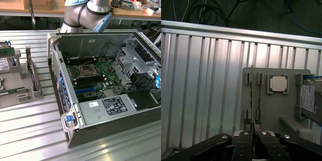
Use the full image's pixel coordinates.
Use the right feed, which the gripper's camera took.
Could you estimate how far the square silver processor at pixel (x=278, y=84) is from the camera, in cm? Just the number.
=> 37.9
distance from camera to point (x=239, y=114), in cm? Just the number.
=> 40.2
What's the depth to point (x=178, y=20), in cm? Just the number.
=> 123.7
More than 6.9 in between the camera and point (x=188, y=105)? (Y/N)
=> Y.
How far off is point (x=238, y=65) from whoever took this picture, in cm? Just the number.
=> 40.2
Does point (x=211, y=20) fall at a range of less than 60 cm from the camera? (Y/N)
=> N.
